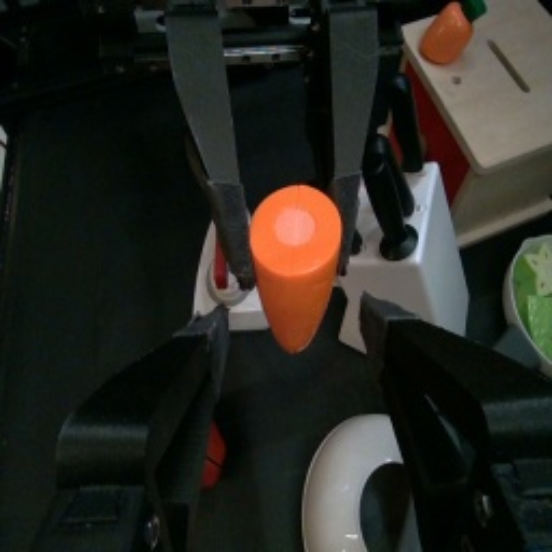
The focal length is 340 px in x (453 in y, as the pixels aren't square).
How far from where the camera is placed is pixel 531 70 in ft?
0.947

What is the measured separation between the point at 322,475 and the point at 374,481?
0.047 metres

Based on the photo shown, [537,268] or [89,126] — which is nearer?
[537,268]

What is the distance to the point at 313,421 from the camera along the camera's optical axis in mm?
288

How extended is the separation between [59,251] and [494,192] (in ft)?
1.473

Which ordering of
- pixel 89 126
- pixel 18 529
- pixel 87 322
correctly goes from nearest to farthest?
1. pixel 18 529
2. pixel 87 322
3. pixel 89 126

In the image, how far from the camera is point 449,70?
29.5 centimetres

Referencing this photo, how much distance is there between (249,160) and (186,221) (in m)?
0.098

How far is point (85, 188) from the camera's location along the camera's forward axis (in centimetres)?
41.5

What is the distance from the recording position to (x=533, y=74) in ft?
0.942

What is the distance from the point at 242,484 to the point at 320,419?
0.246 ft

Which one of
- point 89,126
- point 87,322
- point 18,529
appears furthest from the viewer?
point 89,126

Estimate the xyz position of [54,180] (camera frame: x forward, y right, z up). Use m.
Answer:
(0.423, -0.278, 0.092)

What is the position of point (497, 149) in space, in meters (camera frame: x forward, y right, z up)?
(0.264, 0.175, 0.075)

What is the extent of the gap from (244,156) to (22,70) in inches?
13.75

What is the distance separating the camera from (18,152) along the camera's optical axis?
0.443 meters

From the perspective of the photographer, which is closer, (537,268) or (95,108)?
(537,268)

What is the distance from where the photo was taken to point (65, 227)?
1.280 feet

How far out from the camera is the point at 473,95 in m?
0.284

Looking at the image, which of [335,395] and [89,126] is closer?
[335,395]

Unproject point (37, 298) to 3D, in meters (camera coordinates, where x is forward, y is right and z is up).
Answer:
(0.352, -0.250, -0.017)

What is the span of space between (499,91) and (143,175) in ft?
1.244

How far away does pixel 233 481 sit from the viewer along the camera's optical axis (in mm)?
271
